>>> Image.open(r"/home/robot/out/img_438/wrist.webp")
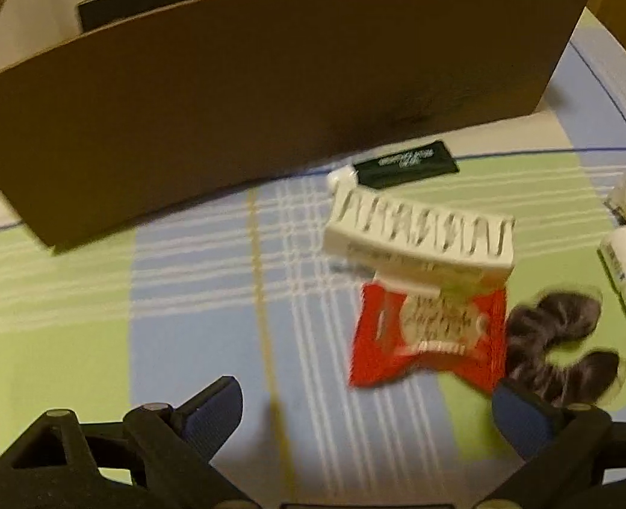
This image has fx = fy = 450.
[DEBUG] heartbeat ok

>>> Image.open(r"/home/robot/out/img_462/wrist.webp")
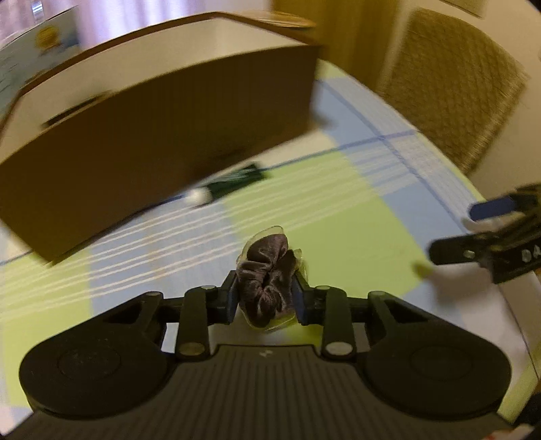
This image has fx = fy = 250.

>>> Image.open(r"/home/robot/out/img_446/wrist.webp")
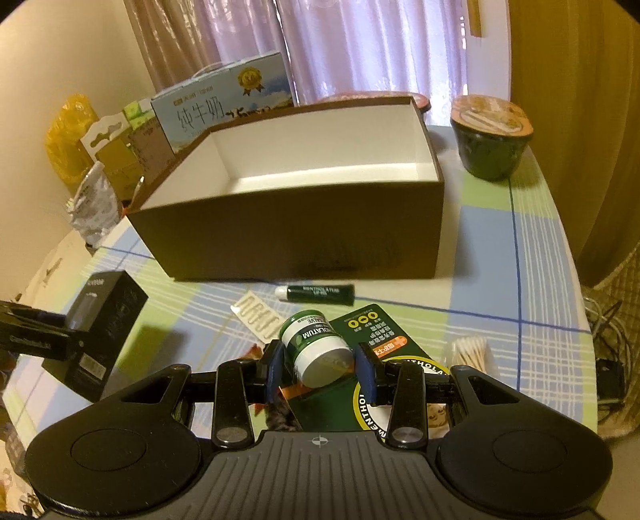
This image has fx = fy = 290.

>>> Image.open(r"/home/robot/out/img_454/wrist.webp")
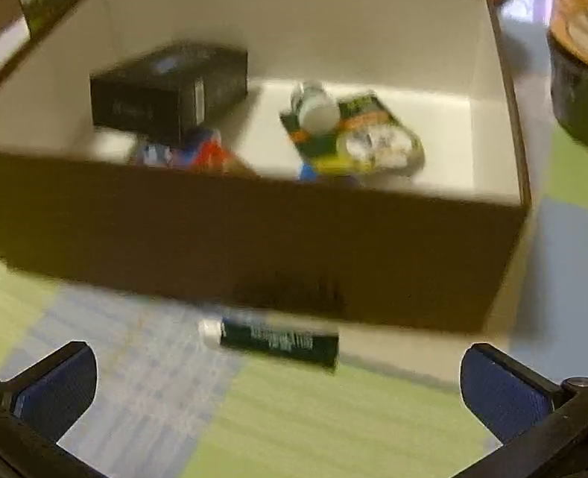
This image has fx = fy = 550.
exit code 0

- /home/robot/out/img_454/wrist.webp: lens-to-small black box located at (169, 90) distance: 14.4 inches
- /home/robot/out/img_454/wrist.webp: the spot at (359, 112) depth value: 17.5 inches
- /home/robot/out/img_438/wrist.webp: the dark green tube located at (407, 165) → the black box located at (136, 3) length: 8.1 inches
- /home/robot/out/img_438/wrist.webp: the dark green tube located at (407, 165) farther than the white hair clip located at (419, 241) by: 2.5 inches
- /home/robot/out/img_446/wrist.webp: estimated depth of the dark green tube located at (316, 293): 11.9 inches
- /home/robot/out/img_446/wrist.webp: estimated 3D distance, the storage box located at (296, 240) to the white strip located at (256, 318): 3.1 inches
